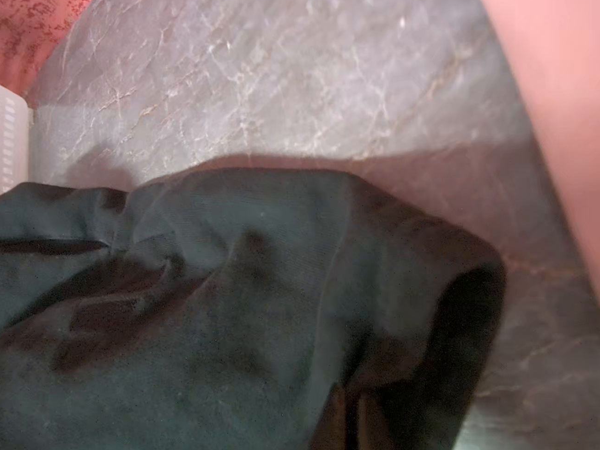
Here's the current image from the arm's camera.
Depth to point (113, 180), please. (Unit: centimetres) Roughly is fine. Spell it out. Twenty-seven centimetres
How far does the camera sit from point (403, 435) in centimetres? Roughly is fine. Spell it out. Nine centimetres
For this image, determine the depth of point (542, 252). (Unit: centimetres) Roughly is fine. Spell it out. Eight centimetres
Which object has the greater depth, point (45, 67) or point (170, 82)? Point (45, 67)
